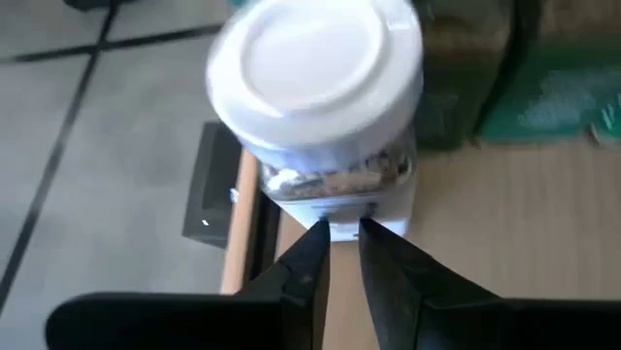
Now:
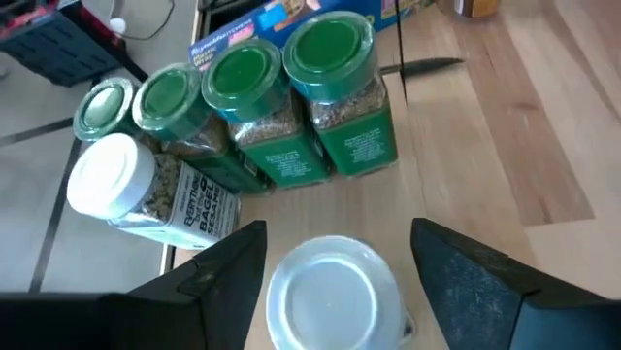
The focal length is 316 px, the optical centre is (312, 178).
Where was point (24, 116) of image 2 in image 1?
[32, 36]
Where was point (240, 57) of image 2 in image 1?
out of view
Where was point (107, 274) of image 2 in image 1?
[107, 217]
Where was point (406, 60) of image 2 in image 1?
out of view
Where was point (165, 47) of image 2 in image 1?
out of view
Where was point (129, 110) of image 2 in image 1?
out of view
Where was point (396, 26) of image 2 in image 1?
out of view
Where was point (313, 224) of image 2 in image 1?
[544, 197]
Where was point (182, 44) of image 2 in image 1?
out of view
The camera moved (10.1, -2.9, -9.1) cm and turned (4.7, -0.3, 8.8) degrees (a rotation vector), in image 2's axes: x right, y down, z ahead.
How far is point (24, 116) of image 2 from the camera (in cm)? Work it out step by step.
Match in image 1: (32, 36)
Lens distortion: small
Without the rotation = (32, 36) rotated by (-4.7, 0.3, -8.8) degrees = (27, 109)
Parallax in y = 109 - 116 = -7 px, too small to triangulate
Depth ≈ 213.0 cm
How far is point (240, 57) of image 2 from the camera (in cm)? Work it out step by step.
Match in image 1: out of view, so can't triangulate
Depth ≈ 15.8 cm
